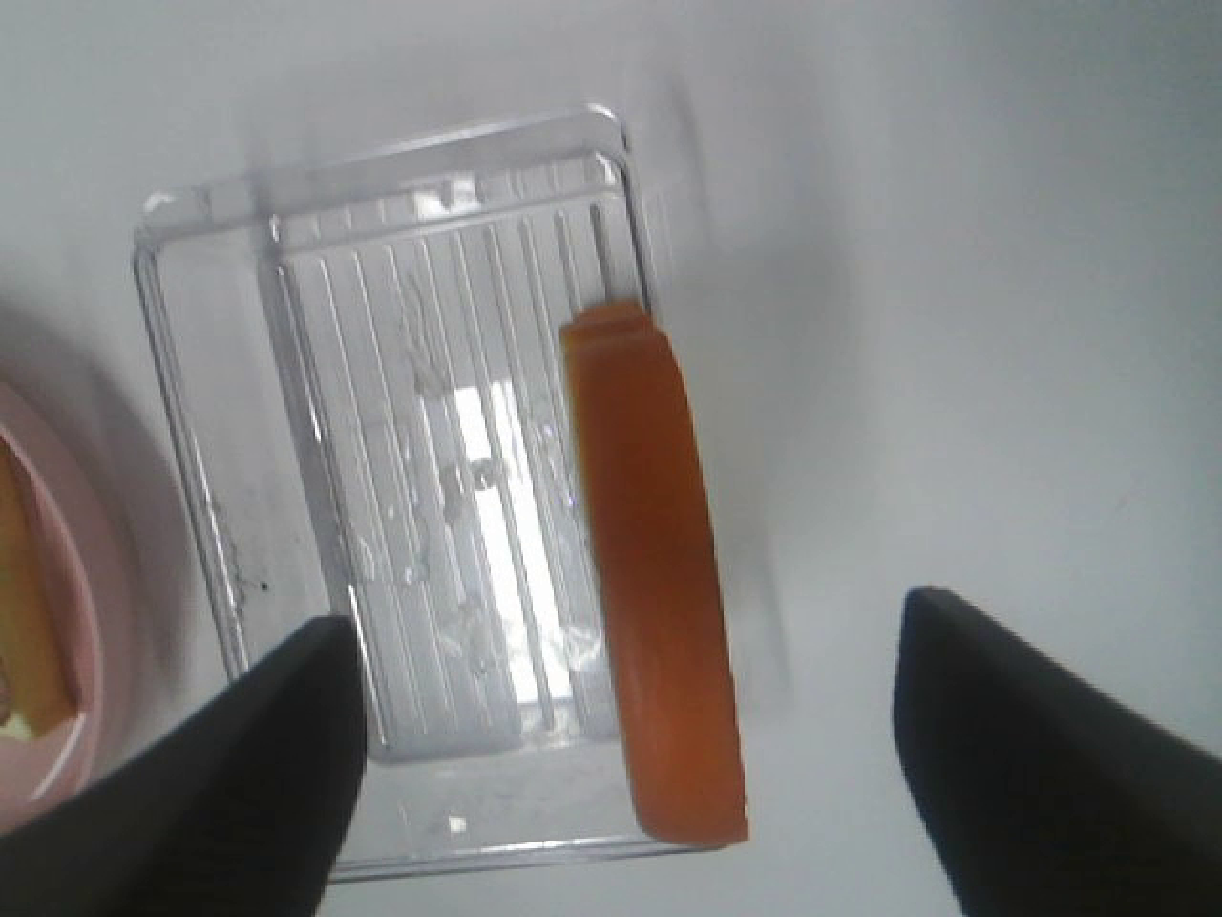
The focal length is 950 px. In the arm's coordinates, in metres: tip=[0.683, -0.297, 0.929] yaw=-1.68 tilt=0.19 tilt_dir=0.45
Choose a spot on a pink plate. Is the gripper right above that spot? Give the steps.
Pink plate: at (44, 768)
Going straight down, the gripper lands at: (661, 587)
Gap right in the image ≈ -0.209 m
Gap up in the image ≈ -0.122 m
Image right, in the arm's axes = (cos(yaw), sin(yaw)) = (cos(-1.68), sin(-1.68)) = (-0.109, -0.994)
Image up, in the arm's axes = (-sin(yaw), cos(yaw)) = (0.994, -0.109)
Move = gap right × image right + gap up × image up = -0.209 × (-0.109, -0.994) + (-0.122) × (0.994, -0.109) = (-0.098, 0.221) m
Goal = tip + move = (0.683, -0.297) + (-0.098, 0.221) = (0.585, -0.076) m
Distance to move = √((-0.098)² + 0.221²) = 0.242 m
Lined up (within 0.02 m)? 0.242 ≥ 0.02, so no
